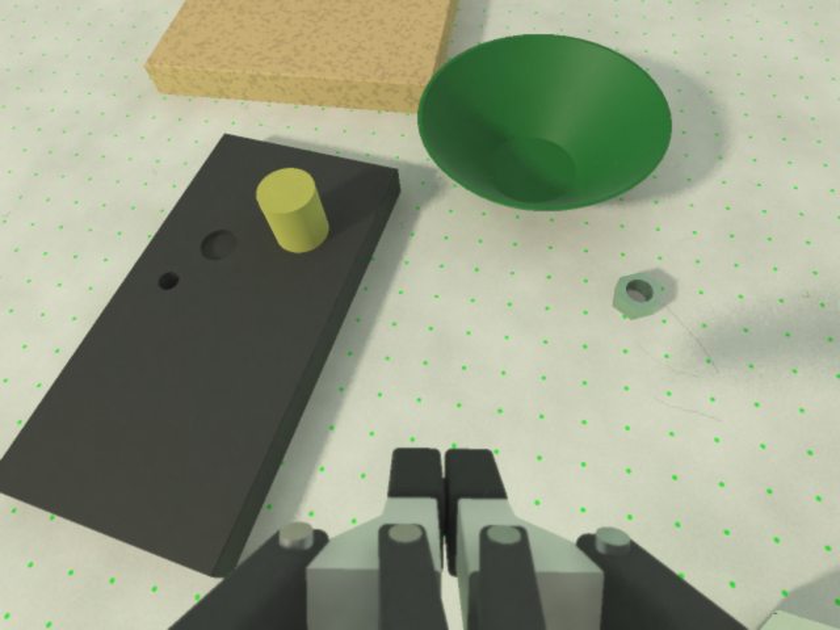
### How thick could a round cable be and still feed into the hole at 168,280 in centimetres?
1

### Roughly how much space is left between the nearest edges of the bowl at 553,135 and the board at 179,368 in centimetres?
2

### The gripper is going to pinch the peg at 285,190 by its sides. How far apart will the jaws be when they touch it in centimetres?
2

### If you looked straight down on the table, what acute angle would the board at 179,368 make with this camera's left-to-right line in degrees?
72

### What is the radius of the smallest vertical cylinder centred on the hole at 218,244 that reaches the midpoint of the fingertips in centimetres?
15

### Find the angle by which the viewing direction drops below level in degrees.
62

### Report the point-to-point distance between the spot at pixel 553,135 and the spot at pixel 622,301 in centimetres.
10

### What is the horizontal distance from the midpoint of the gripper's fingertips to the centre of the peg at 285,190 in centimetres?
13

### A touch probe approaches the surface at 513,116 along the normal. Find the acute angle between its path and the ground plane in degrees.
45

